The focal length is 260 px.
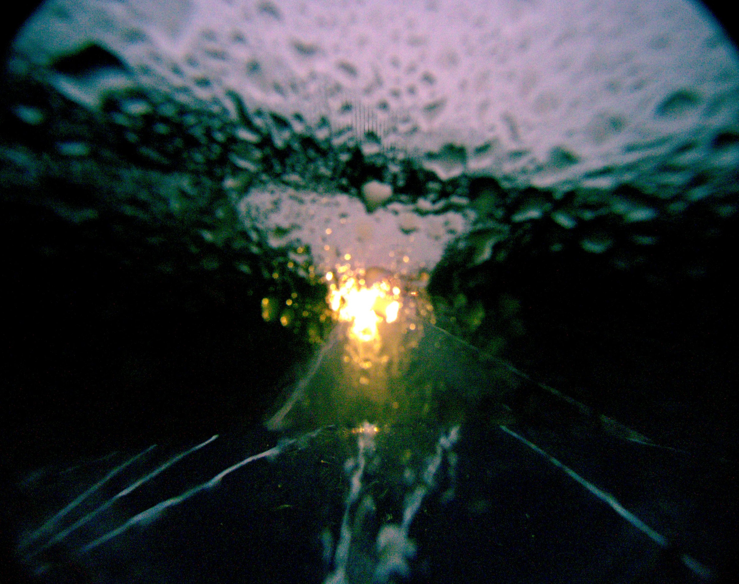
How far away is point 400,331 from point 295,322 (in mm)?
5671

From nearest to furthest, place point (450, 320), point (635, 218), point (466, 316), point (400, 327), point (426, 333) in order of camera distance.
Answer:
point (426, 333) → point (400, 327) → point (450, 320) → point (466, 316) → point (635, 218)

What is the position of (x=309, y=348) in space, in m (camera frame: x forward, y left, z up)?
(8.03, 1.89, -1.65)

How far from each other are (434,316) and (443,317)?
2.35ft

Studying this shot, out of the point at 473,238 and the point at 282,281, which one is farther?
the point at 473,238

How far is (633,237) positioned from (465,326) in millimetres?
15521

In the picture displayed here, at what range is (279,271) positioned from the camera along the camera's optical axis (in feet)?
71.1

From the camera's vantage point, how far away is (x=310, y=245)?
2947 centimetres

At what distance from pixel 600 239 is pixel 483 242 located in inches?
674

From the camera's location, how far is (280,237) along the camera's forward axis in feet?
198

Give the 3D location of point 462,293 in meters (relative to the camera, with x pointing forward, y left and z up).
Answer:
(36.11, -12.68, 0.16)

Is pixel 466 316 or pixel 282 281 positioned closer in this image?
pixel 466 316

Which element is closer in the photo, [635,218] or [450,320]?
[450,320]

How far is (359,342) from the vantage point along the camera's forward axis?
7.95 meters

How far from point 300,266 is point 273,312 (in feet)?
37.4

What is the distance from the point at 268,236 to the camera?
48678mm

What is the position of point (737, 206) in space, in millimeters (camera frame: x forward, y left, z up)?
(11604, -16370, 3943)

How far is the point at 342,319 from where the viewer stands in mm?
15694

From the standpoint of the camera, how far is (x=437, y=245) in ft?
140

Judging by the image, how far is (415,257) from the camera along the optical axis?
2.78 m

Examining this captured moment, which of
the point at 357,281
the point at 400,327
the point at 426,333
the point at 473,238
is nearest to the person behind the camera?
the point at 357,281

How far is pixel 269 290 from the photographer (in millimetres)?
18303

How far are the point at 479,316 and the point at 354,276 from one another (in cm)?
1201
